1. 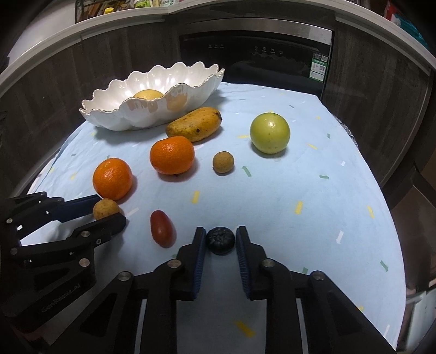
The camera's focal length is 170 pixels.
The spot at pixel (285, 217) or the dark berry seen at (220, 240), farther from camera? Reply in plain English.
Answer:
The spot at pixel (285, 217), by depth.
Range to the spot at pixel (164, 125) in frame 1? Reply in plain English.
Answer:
I'd estimate 245 mm.
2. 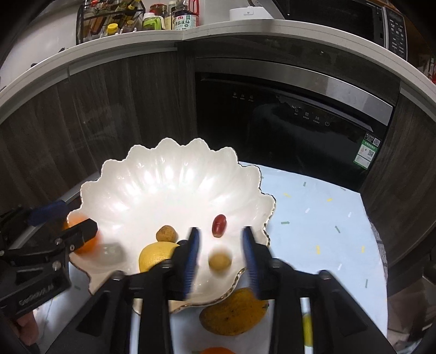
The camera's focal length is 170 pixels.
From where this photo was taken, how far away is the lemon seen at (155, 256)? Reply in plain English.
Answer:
Roughly 150 mm.
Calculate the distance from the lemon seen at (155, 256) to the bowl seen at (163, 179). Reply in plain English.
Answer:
Around 170 mm, point to point.
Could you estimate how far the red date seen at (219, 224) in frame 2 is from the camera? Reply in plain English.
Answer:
Estimated at 225 mm.
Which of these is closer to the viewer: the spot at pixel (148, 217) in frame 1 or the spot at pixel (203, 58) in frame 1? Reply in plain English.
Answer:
The spot at pixel (148, 217) in frame 1, I think.
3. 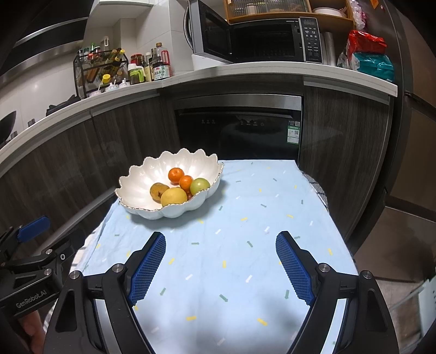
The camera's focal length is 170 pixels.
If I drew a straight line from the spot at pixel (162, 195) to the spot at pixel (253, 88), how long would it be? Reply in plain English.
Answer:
It's about 465 mm.
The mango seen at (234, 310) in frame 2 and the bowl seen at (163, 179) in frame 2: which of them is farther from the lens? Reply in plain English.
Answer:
The bowl.
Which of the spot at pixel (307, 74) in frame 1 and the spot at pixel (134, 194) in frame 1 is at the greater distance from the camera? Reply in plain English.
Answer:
The spot at pixel (307, 74) in frame 1, it's more distant.
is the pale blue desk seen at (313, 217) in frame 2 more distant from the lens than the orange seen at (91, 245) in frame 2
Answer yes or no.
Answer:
Yes.
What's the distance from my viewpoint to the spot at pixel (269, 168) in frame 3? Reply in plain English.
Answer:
Approximately 502 mm.
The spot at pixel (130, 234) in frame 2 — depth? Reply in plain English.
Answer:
221 mm or so.
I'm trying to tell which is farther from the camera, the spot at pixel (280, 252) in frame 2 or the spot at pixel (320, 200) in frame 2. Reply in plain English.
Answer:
The more distant is the spot at pixel (320, 200) in frame 2.
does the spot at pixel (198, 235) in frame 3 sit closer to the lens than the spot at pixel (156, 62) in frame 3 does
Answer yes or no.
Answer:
Yes.
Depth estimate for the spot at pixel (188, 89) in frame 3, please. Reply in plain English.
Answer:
Roughly 636 mm.
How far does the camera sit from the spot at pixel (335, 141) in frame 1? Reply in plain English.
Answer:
It's about 210 mm away.
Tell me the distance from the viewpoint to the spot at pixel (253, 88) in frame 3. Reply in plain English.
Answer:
507 mm.
